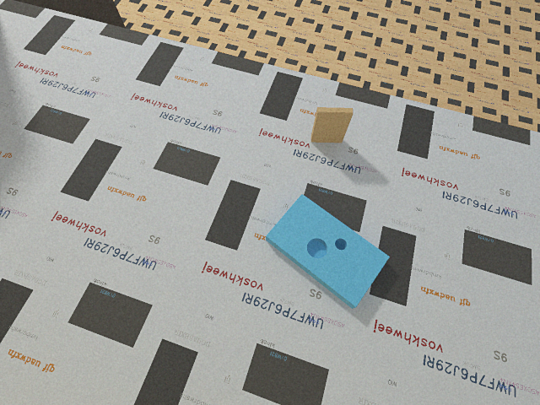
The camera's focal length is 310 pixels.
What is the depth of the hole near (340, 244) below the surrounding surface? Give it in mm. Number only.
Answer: 15
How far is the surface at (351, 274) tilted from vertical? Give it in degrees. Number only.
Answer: 90
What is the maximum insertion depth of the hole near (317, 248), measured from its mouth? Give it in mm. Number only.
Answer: 11
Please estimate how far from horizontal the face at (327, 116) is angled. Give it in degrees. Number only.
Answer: 88
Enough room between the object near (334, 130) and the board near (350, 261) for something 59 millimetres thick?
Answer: yes
